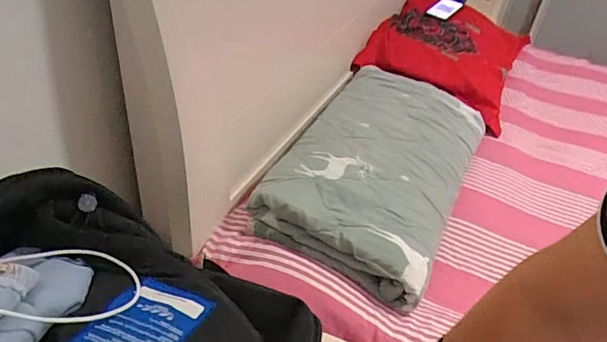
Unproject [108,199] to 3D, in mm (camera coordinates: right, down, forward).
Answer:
(-182, 27, 448)

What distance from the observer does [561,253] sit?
0.363 meters

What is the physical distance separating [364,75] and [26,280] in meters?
0.924

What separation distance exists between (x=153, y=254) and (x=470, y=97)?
107.4 centimetres

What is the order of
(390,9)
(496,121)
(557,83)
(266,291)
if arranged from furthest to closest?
(557,83), (390,9), (496,121), (266,291)

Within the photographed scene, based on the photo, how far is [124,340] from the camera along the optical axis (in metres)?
0.330

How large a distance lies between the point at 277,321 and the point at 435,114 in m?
0.743

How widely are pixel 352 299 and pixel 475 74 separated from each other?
0.931 m

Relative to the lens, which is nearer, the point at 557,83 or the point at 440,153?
the point at 440,153

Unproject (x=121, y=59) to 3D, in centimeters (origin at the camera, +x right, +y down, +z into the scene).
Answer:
(-23.2, -14.2, 61.0)

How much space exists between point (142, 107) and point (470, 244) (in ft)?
1.998

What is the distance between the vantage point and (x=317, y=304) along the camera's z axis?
682 millimetres

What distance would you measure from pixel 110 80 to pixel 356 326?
0.473 metres

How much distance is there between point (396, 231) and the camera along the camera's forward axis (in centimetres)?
73.3

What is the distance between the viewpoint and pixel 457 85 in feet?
4.246

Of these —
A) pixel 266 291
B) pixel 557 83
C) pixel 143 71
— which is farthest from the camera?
pixel 557 83

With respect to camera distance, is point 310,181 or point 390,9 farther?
point 390,9

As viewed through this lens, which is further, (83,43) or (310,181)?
(310,181)

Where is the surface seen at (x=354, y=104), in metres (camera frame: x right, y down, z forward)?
(0.110, -0.142, 1.023)

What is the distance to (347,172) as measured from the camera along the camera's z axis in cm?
79.6

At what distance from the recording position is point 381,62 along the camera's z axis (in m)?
1.240

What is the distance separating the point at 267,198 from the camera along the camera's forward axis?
719 mm

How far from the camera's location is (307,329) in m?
0.422
